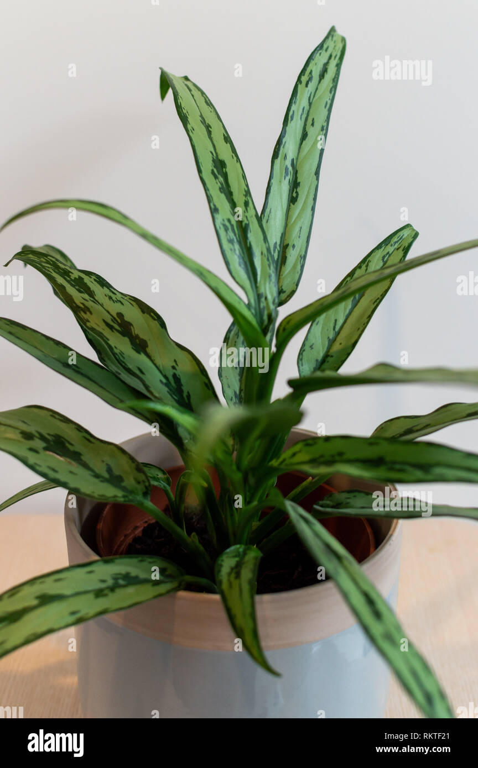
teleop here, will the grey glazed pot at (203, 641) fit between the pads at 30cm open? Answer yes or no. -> Yes
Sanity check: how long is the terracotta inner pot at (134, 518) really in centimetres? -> ~13.7cm
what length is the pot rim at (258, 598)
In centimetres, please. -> ~12.6cm
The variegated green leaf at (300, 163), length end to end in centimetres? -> ~13.1cm
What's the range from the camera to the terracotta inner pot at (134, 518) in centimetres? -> ~52.0cm
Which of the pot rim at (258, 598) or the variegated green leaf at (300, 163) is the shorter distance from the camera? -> The pot rim
